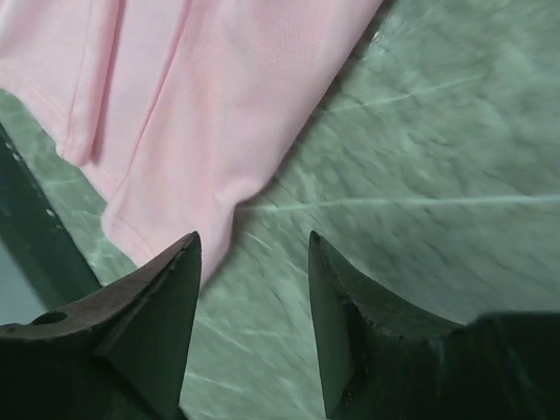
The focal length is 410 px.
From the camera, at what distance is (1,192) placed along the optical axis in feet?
1.146

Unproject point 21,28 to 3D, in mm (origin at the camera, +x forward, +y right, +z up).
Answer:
(243, -161, 113)

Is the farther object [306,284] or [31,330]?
[306,284]

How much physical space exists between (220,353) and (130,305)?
0.661 ft

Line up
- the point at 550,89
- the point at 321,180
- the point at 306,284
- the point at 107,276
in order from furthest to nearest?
the point at 107,276 > the point at 306,284 > the point at 321,180 > the point at 550,89

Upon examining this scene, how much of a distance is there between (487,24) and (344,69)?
0.160ft

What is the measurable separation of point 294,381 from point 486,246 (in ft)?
0.462

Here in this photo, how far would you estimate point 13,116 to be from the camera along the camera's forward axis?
0.984 ft

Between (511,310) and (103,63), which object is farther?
(103,63)

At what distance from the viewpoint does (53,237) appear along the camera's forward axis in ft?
1.092

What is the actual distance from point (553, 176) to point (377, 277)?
0.078 m

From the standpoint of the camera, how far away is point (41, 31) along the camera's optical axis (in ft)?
0.785

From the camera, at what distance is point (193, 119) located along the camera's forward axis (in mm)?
202

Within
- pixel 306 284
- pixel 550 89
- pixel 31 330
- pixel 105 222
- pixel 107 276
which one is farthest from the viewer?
pixel 107 276

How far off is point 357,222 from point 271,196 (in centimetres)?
4.4

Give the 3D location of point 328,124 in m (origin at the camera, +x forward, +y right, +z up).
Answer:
(0.165, 0.019, 0.034)

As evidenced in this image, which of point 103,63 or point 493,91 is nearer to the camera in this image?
point 493,91

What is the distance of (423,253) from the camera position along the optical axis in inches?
6.53

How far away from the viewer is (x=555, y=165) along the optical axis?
0.130m

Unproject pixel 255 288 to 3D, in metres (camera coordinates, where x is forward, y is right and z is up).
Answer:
(0.227, -0.014, -0.043)

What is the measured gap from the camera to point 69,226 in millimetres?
315

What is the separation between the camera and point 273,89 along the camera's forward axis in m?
0.166

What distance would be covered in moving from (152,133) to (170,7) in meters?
0.066
